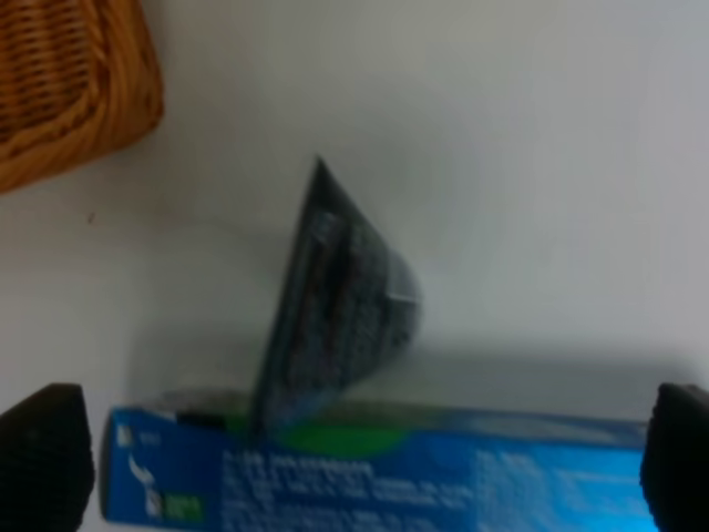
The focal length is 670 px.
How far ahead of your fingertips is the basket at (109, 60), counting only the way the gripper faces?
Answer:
The forward offset of the basket from the gripper's fingertips along the gripper's pointing direction is 6.9 inches.
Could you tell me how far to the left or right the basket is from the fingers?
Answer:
Measured sideways from the fingers, the position of the basket is 3.9 inches to the left.
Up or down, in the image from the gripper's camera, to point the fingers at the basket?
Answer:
To line up on the basket, the camera view shows the gripper should go up.
